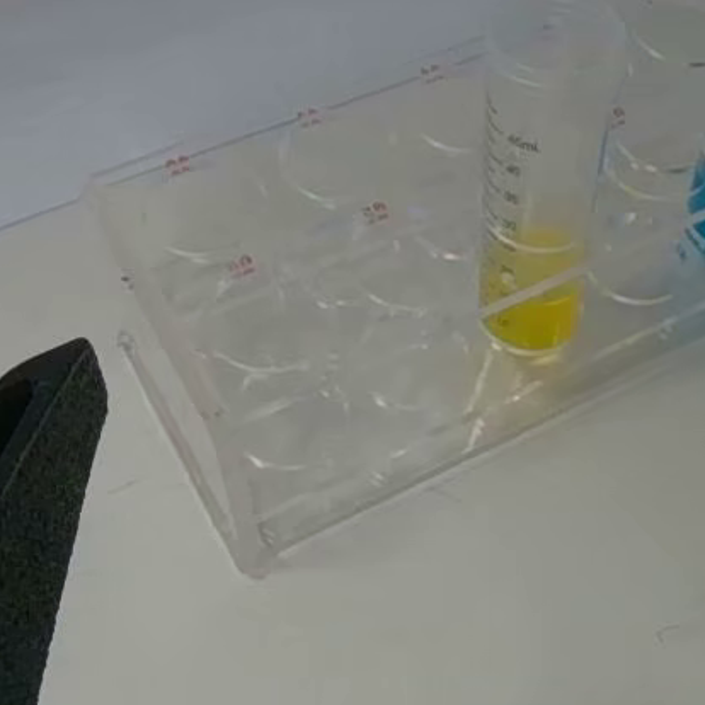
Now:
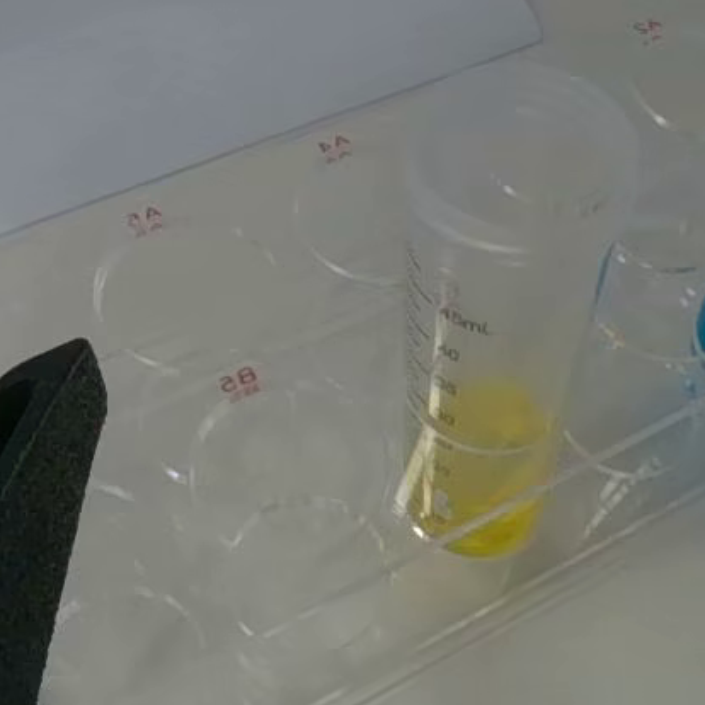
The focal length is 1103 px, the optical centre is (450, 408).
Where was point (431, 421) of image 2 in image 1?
[499, 231]
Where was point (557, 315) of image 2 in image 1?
[579, 137]
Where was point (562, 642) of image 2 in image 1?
[596, 434]
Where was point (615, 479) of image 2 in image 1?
[633, 324]
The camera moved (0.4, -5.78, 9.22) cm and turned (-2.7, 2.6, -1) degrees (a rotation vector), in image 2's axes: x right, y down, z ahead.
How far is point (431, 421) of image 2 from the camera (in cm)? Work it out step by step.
Match in image 1: (499, 231)
Lens distortion: small
Without the rotation = (499, 231) rotated by (2.7, -2.6, 1) degrees = (453, 178)
Shift in y = 178 - 421 = -243 px
Pixels from centre = 178 - 408 = -230 px
Depth = (focal length × move down - pixels from centre × move ahead) / shift = (1103 × (-5.78) - (-230) × 9.22) / (-243) = (-6375.34 - (-2120.6)) / (-243) = -4254.74 / (-243) = 17.5 cm
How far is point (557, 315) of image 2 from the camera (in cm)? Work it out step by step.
Match in image 1: (579, 137)
Lens distortion: small
Without the rotation = (579, 137) rotated by (2.7, -2.6, 1) degrees = (535, 84)
Shift in y = 84 - 315 = -231 px
Pixels from centre = 84 - 408 = -324 px
Depth = (focal length × move down - pixels from centre × move ahead) / shift = (1103 × (-5.78) - (-324) × 9.22) / (-231) = (-6375.34 - (-2987.28)) / (-231) = -3388.06 / (-231) = 14.7 cm
